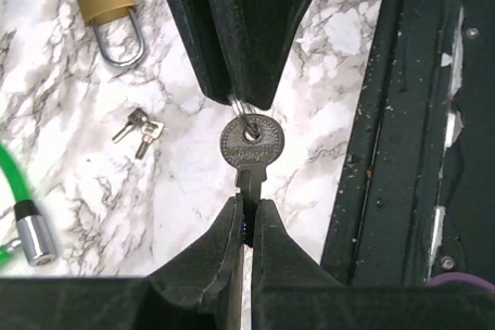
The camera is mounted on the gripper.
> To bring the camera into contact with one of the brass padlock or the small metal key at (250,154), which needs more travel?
the brass padlock
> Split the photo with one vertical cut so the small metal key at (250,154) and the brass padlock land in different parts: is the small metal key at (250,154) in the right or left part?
right
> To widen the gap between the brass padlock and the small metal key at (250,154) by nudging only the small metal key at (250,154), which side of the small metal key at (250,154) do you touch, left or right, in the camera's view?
left
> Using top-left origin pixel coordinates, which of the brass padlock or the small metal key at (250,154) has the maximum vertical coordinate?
the small metal key
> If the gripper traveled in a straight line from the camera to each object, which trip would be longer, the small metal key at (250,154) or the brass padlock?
the brass padlock
